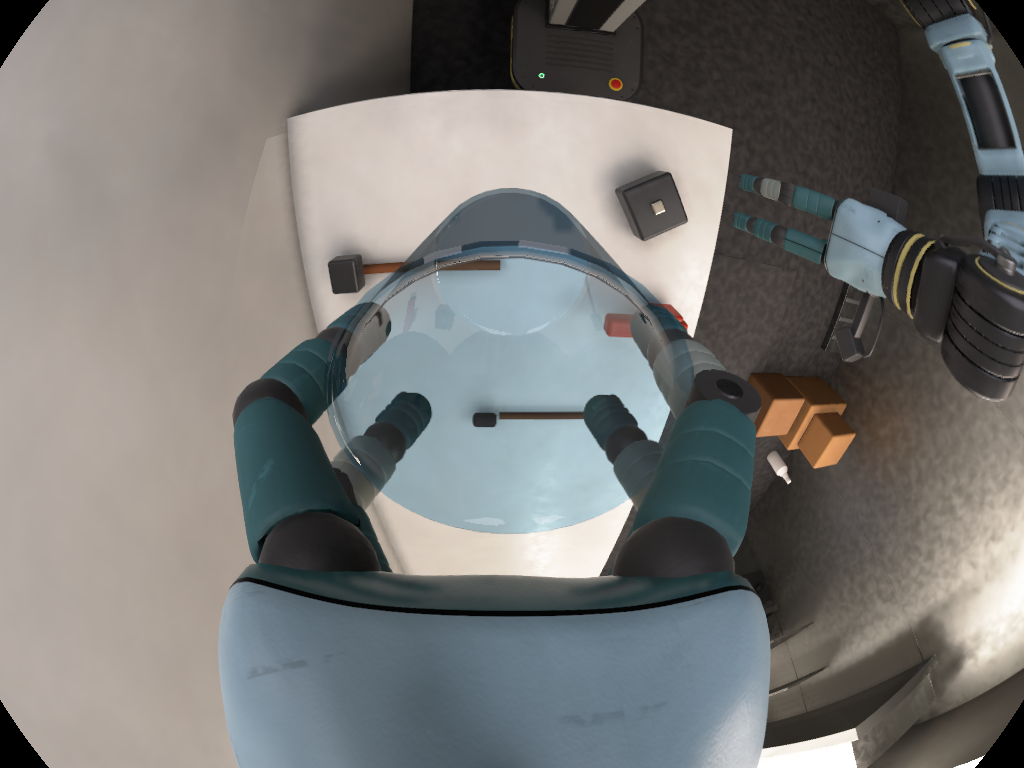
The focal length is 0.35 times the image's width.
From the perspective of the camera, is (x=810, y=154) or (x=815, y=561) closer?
(x=810, y=154)

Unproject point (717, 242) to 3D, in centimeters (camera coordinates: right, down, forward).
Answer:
(95.1, -65.5, 140.5)

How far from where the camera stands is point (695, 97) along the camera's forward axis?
103.0 cm

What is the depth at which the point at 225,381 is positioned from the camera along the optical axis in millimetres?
370

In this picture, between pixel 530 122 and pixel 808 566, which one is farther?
pixel 808 566

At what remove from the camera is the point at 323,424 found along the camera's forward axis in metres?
0.668

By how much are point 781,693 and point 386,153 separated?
4.031 metres

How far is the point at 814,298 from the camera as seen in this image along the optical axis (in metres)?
1.543

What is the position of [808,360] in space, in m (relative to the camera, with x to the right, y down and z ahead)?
(1.910, -0.151, 1.787)

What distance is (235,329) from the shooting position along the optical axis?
387 millimetres

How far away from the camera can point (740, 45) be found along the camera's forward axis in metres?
0.841

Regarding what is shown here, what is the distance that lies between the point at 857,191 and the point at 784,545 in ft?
8.694

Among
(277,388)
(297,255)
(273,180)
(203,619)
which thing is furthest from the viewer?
(297,255)

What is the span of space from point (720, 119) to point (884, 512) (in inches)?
93.93

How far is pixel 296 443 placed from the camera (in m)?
0.056

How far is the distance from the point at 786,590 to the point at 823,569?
482mm

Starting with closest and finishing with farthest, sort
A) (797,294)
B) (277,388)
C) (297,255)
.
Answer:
(277,388) < (297,255) < (797,294)

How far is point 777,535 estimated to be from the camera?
231.3cm

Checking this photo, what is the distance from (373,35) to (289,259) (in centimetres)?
74.2

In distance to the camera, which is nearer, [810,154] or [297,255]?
[297,255]

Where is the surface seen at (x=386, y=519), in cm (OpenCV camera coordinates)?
(-37.8, 40.8, 99.6)

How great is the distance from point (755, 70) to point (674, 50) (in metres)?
0.418

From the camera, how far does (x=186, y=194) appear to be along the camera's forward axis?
0.822 ft
